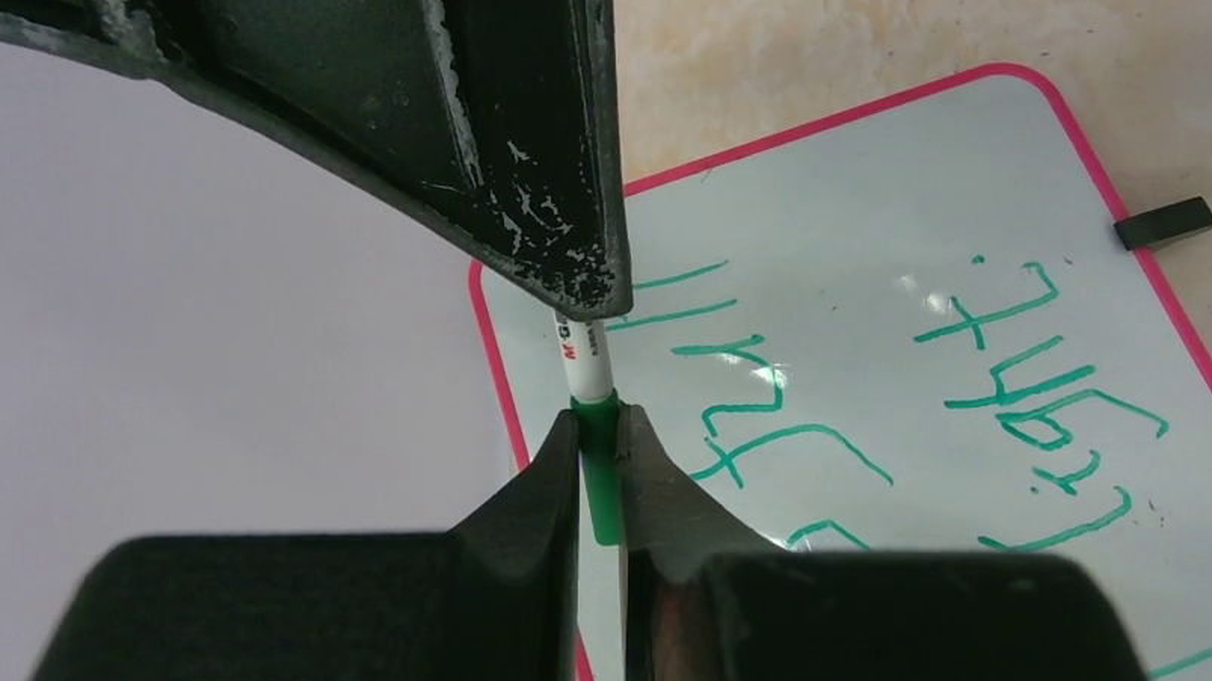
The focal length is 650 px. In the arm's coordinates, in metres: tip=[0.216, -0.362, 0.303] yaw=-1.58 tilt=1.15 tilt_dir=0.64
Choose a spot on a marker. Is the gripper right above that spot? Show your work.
Marker: at (580, 335)
Spot straight below the gripper: (985, 367)
Error right in the image ~ 0.009 m (as if seen from straight overhead; perspective puts the point's pixel left of the landing spot)
Error up in the image ~ 0.020 m
Image right, in the arm's axes = (cos(yaw), sin(yaw)) = (cos(-1.58), sin(-1.58)) = (-0.009, -1.000)
Image up, in the arm's axes = (-sin(yaw), cos(yaw)) = (1.000, -0.009)
Move = error right * image right + error up * image up = 0.009 * (-0.009, -1.000) + 0.020 * (1.000, -0.009) = (0.020, -0.009) m
New position = tip + move = (0.216, -0.362) + (0.020, -0.009) = (0.236, -0.371) m
Length of the move = sqrt(0.020**2 + (-0.009)**2) = 0.022 m
Lined up (within 0.02 m)? 0.022 >= 0.02, so no
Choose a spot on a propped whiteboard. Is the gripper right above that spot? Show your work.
Propped whiteboard: at (918, 372)
Spot straight below the gripper: (985, 367)
Error right in the image ~ -0.019 m
Error up in the image ~ -0.002 m
Image right, in the arm's axes = (cos(yaw), sin(yaw)) = (cos(-1.58), sin(-1.58)) = (-0.009, -1.000)
Image up, in the arm's axes = (-sin(yaw), cos(yaw)) = (1.000, -0.009)
Move = error right * image right + error up * image up = -0.019 * (-0.009, -1.000) + (-0.002) * (1.000, -0.009) = (-0.002, 0.019) m
New position = tip + move = (0.216, -0.362) + (-0.002, 0.019) = (0.214, -0.343) m
Length of the move = sqrt((-0.002)**2 + 0.019**2) = 0.019 m
Lined up (within 0.02 m)? 0.019 < 0.02, so yes
